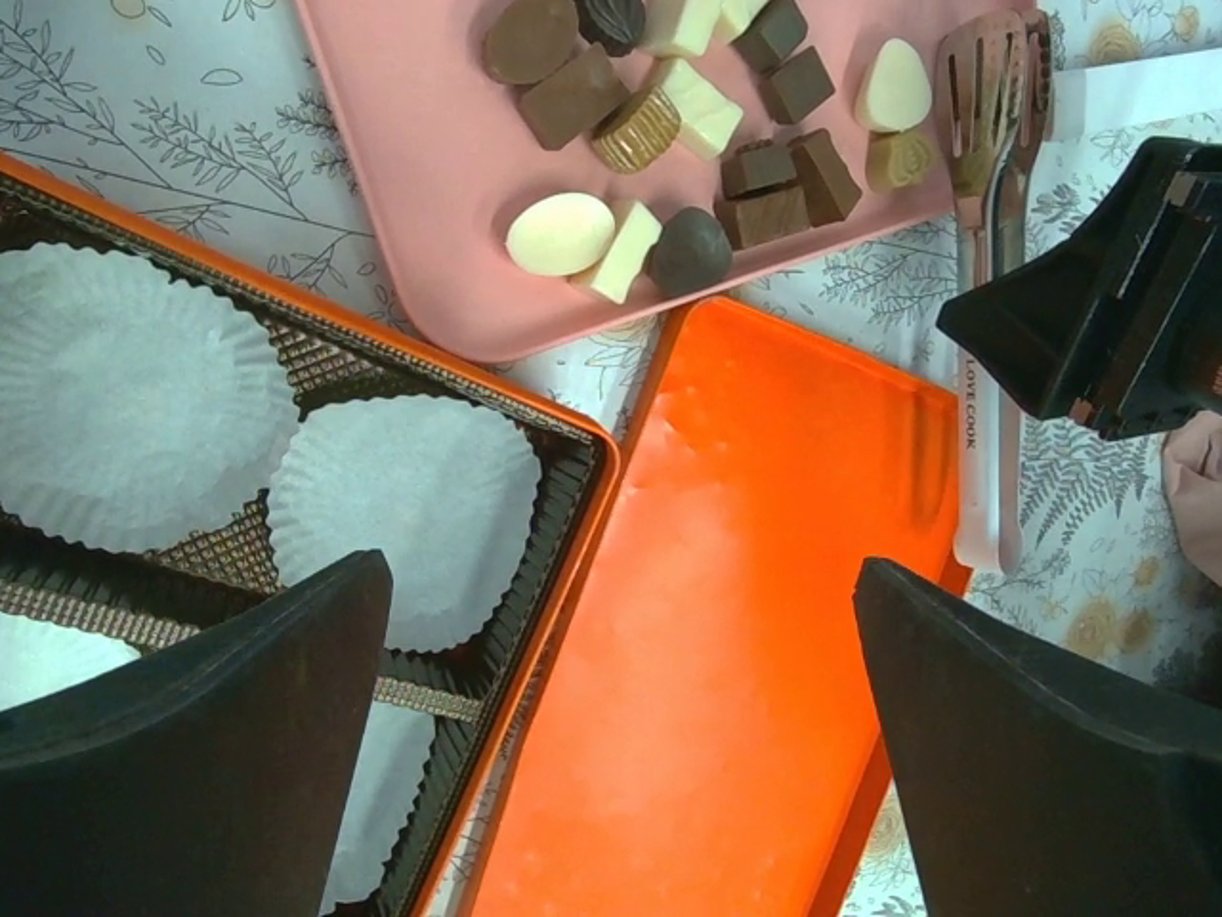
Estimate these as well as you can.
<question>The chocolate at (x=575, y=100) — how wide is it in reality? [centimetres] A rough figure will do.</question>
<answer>I'd say 2 cm.</answer>
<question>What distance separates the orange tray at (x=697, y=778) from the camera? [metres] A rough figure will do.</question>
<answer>Close to 0.39 m.</answer>
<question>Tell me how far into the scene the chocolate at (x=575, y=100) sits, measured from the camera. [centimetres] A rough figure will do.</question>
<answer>About 28 cm.</answer>
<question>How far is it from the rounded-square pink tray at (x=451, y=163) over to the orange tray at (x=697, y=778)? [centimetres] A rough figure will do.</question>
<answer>About 29 cm, straight-line.</answer>
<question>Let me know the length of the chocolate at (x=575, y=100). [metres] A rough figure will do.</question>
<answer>0.03 m end to end.</answer>
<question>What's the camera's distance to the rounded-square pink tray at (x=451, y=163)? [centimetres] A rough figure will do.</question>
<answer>Its depth is about 28 cm.</answer>
